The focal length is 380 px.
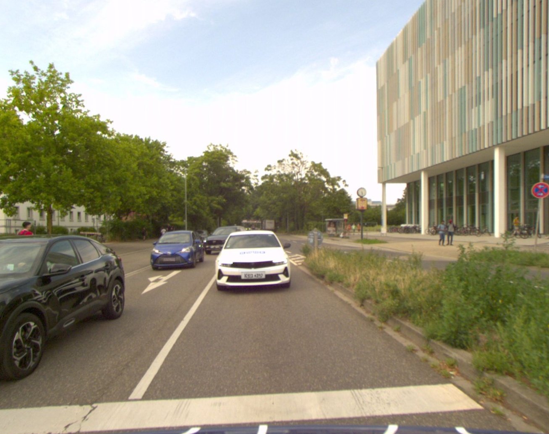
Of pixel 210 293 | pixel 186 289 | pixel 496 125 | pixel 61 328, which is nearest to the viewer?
pixel 61 328

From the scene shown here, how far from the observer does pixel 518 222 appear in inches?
1399

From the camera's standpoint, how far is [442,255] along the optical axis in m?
21.0

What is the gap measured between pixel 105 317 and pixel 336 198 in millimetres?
71156

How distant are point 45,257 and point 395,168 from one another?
55.9m

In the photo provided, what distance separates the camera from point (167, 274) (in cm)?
1413

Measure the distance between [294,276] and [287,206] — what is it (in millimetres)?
62147

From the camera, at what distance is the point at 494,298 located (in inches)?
189

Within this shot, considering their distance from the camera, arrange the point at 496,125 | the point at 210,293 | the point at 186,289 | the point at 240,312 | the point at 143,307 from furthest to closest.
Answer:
the point at 496,125, the point at 186,289, the point at 210,293, the point at 143,307, the point at 240,312

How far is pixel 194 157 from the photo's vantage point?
64.6m

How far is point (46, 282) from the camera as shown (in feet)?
14.7

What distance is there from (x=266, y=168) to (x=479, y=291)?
226ft

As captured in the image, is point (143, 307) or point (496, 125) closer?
point (143, 307)

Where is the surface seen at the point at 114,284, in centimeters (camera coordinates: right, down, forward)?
(-280, 117, 654)

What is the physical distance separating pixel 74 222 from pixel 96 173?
133ft

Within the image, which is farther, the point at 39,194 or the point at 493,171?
the point at 493,171

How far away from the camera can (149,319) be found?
709cm

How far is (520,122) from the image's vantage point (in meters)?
30.8

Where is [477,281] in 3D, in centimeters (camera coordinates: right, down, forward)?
(278, 89, 531)

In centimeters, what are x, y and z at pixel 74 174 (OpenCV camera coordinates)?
(-1385, -288, 2620)

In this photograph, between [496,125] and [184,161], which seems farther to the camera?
[184,161]

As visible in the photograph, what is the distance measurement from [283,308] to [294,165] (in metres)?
70.6

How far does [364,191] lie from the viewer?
38.4 meters
